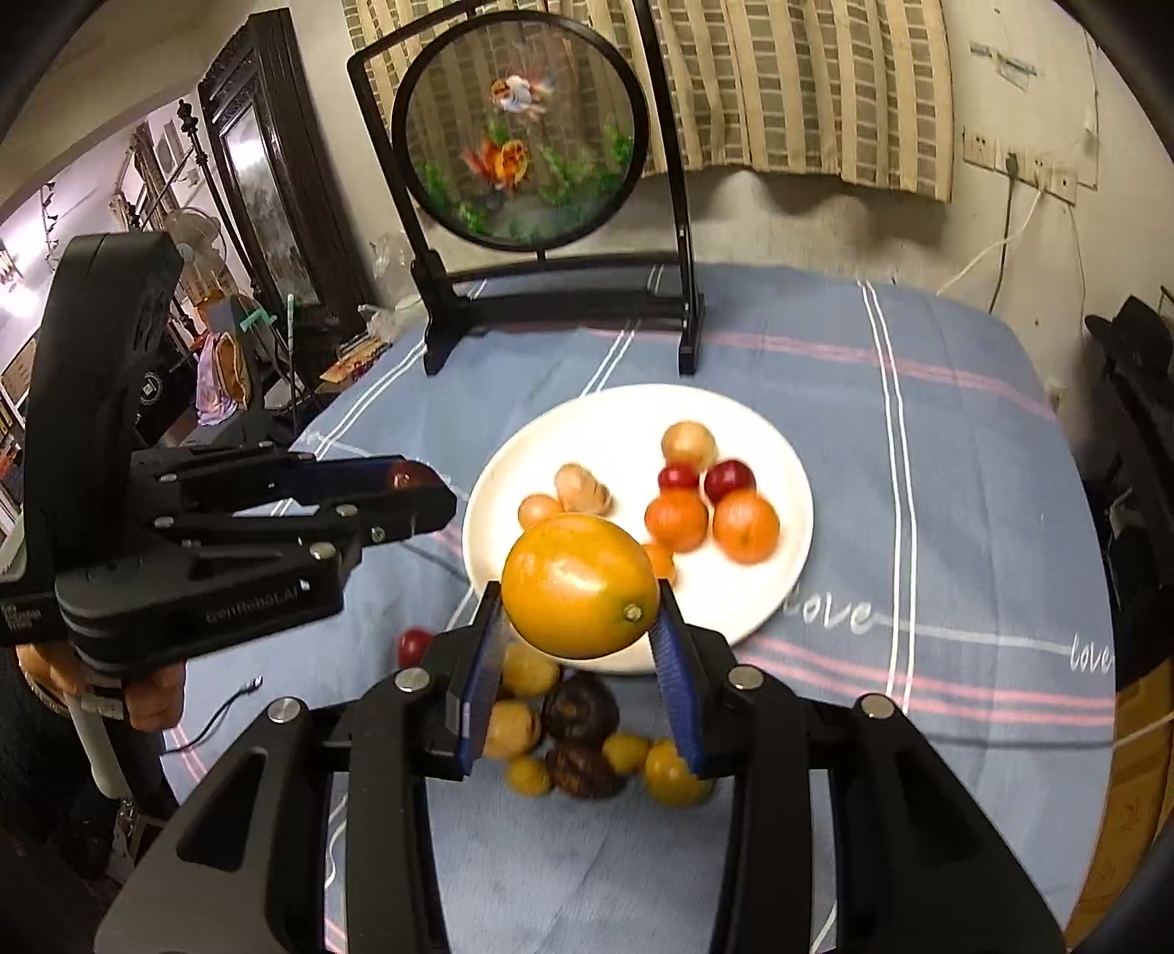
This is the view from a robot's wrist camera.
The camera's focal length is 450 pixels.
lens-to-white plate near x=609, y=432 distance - 40 centimeters
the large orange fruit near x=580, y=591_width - 4 centimeters
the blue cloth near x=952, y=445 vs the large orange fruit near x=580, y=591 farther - The blue cloth
